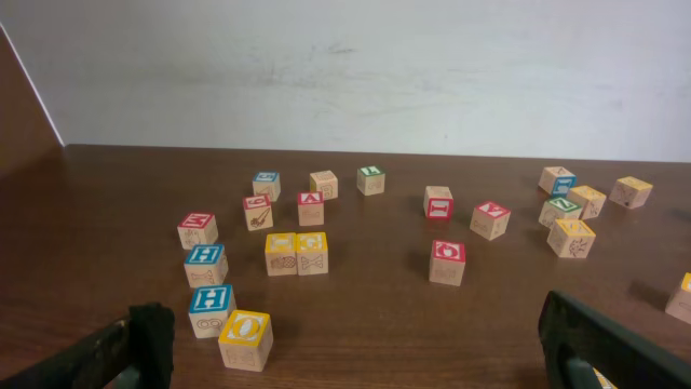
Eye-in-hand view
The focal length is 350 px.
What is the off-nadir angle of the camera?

Roughly 61 deg

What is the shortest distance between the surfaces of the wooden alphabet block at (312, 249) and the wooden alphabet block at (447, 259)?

Roughly 102 millimetres

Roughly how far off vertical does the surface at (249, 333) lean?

Roughly 87 deg

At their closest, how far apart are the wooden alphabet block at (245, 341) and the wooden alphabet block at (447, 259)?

Roughly 163 millimetres

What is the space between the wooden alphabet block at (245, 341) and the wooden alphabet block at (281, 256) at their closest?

Roughly 77 millimetres

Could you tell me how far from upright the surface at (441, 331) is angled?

Roughly 90 deg

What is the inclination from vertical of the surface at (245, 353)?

Roughly 0 deg

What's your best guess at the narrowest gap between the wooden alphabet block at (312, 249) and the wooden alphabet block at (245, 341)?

Roughly 81 millimetres

